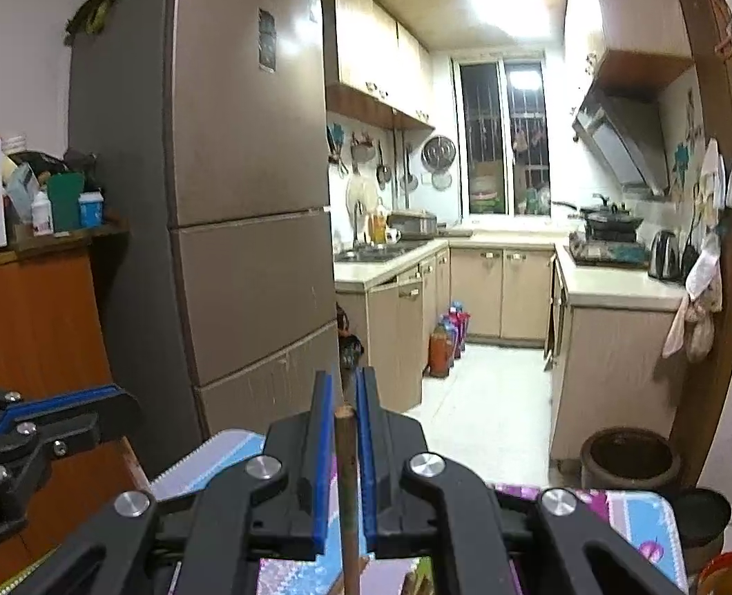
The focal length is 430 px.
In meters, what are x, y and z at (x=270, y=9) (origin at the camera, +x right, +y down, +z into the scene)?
(-0.243, -0.753, 0.902)

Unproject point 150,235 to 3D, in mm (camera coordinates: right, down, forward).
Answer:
(-471, -134, 837)

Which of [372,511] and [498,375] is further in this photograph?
[498,375]

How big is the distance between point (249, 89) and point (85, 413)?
3.140 feet

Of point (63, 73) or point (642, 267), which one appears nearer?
point (63, 73)

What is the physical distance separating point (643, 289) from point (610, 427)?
1.826 feet

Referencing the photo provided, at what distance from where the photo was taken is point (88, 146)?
3.092 ft

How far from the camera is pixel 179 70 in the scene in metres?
0.72

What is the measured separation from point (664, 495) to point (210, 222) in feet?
5.30

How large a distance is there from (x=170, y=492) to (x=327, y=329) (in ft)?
2.59

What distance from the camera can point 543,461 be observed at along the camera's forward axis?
168.6 cm

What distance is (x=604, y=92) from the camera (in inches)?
64.23

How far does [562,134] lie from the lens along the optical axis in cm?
292.0

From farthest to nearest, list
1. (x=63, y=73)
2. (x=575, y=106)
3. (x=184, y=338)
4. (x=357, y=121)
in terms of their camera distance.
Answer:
1. (x=357, y=121)
2. (x=575, y=106)
3. (x=63, y=73)
4. (x=184, y=338)

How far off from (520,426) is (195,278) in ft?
5.82

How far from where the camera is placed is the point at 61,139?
0.99m

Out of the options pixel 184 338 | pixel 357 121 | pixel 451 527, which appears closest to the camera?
pixel 451 527

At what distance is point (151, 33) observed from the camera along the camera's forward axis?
0.72 m

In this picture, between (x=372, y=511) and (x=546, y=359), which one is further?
(x=546, y=359)

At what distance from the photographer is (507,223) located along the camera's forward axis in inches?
126.90

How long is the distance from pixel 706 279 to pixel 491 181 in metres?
2.50

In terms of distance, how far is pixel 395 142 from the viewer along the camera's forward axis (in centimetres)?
331.6

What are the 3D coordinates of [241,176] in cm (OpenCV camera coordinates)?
(-28.4, -27.6, 91.4)
